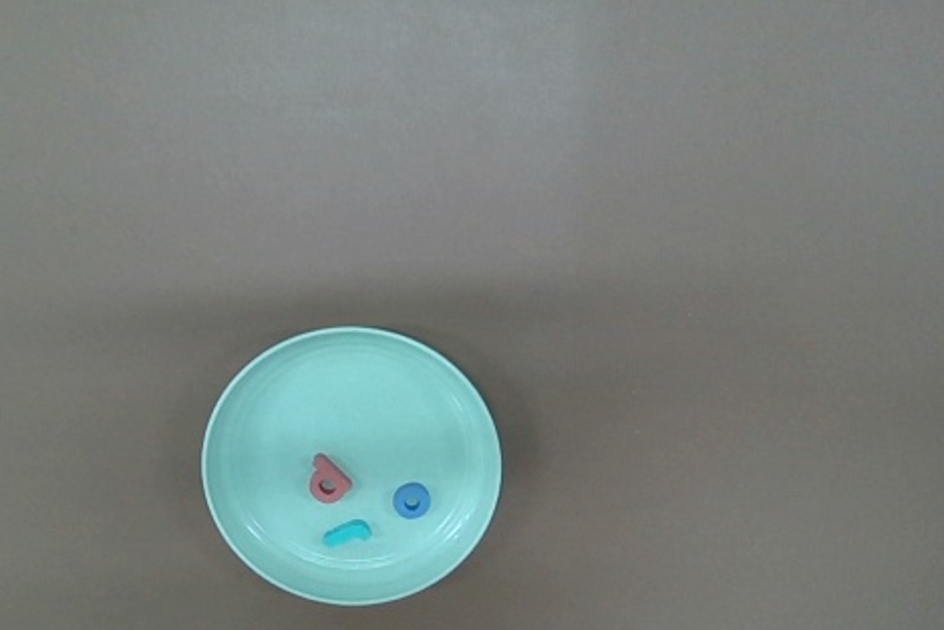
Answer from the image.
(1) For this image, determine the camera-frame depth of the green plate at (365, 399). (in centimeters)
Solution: 52.7 centimeters
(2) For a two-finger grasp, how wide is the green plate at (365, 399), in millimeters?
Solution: 197 millimeters
